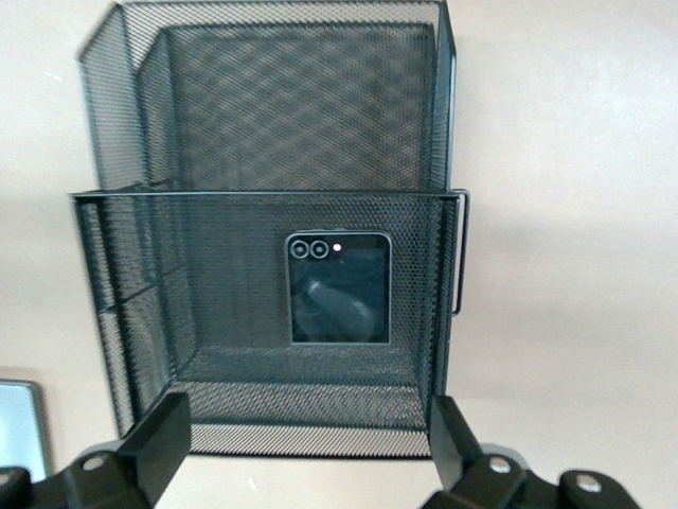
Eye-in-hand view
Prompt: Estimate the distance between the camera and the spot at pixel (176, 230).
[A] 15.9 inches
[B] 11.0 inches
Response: A

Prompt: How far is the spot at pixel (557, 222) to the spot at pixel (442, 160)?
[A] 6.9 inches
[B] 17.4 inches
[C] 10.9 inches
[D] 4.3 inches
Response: A

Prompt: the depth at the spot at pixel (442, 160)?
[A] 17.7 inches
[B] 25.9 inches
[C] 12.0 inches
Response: C

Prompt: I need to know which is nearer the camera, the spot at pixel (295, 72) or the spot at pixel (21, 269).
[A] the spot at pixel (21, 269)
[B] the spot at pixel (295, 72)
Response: B

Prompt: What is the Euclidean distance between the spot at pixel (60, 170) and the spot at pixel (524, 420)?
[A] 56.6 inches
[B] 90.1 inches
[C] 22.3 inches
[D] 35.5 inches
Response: C

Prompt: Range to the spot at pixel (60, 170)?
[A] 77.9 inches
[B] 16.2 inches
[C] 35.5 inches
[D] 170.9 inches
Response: B

